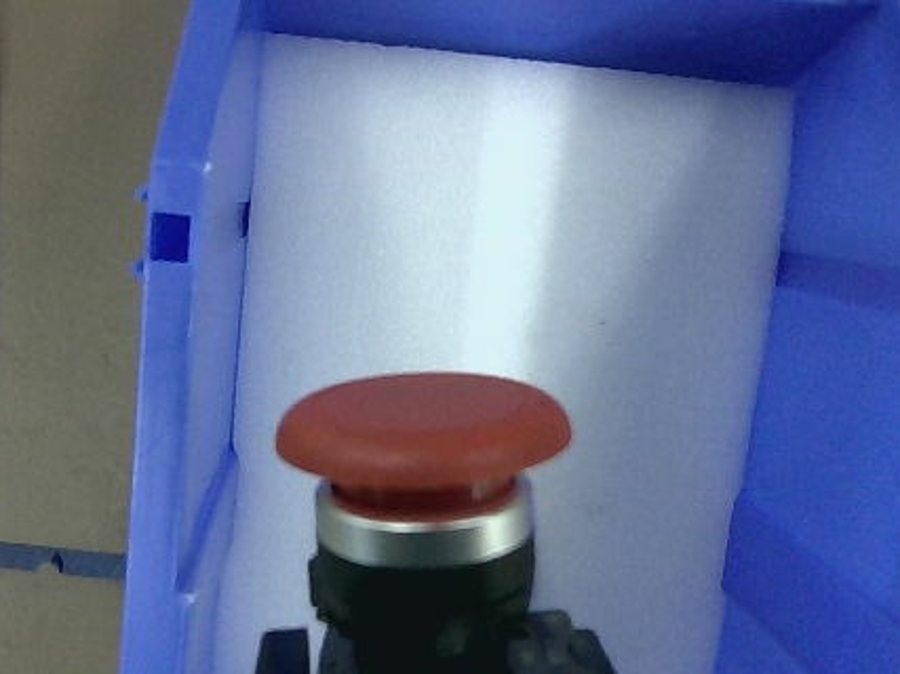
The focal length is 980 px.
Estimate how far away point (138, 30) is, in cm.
33.4
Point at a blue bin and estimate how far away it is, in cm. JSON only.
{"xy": [873, 506], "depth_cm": 26.7}
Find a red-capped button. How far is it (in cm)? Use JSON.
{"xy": [409, 430], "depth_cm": 13.7}
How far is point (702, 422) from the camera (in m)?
0.336
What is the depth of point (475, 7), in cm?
29.3
